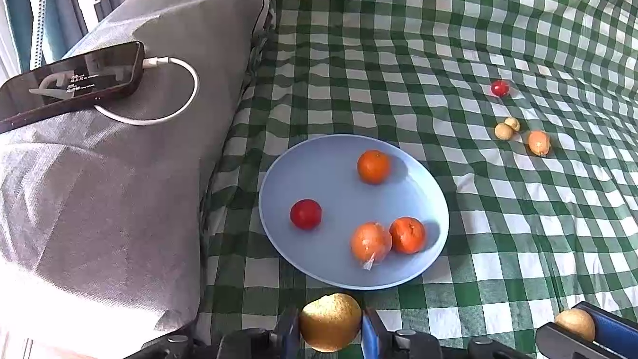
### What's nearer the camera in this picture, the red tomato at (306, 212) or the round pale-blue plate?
That's the red tomato.

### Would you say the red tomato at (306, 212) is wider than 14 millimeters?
Yes

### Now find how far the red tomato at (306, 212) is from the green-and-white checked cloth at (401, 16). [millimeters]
496 millimeters

